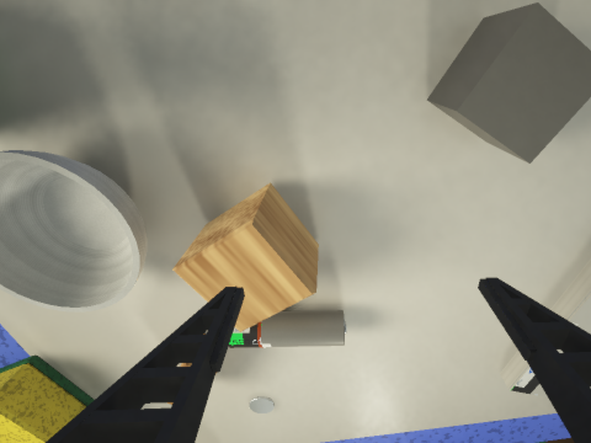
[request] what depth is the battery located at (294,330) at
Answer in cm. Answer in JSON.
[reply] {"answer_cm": 18.5}
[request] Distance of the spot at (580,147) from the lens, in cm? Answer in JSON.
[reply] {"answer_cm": 13.7}
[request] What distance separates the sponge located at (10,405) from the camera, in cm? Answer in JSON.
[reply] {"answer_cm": 21.6}
